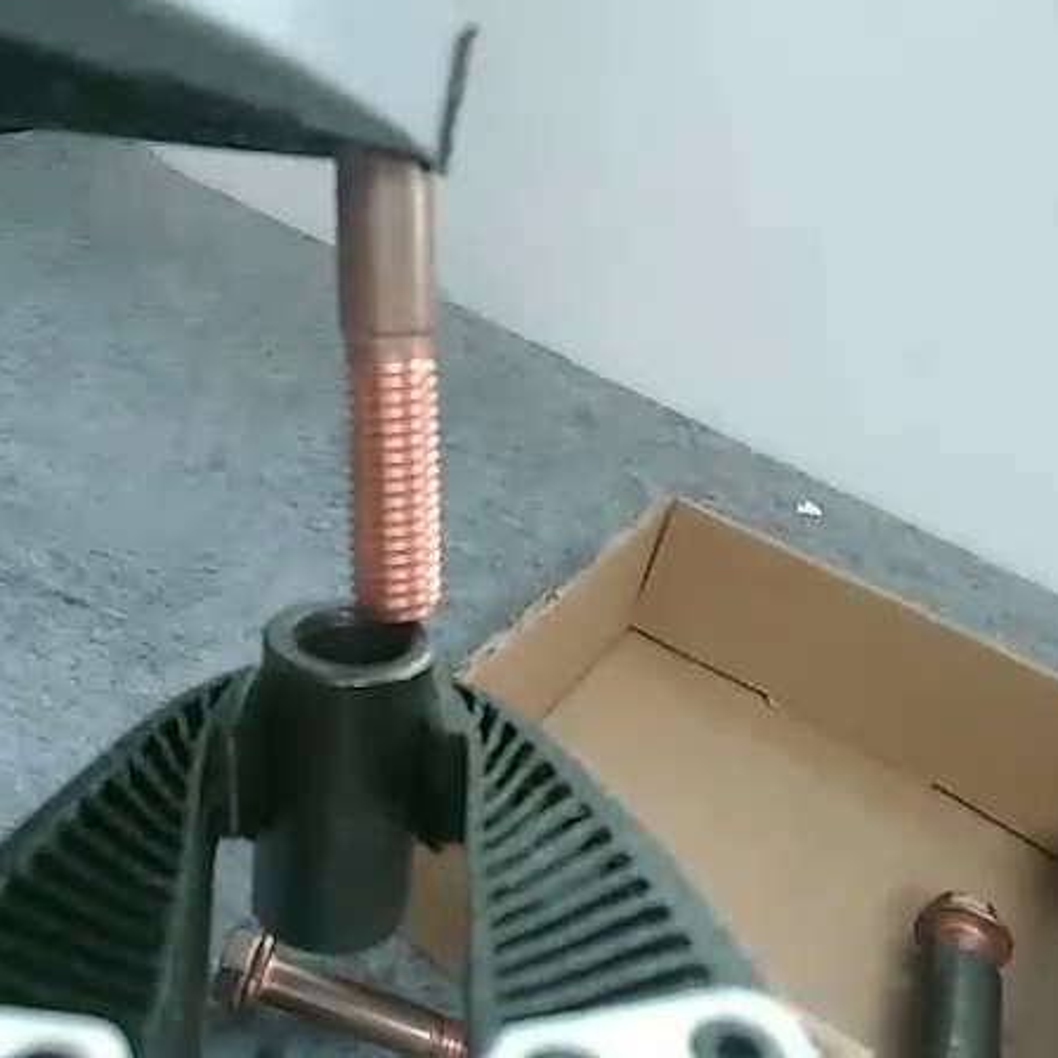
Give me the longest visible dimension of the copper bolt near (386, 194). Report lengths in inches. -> 1.9
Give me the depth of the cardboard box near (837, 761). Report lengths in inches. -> 12.5
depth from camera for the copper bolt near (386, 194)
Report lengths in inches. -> 4.3
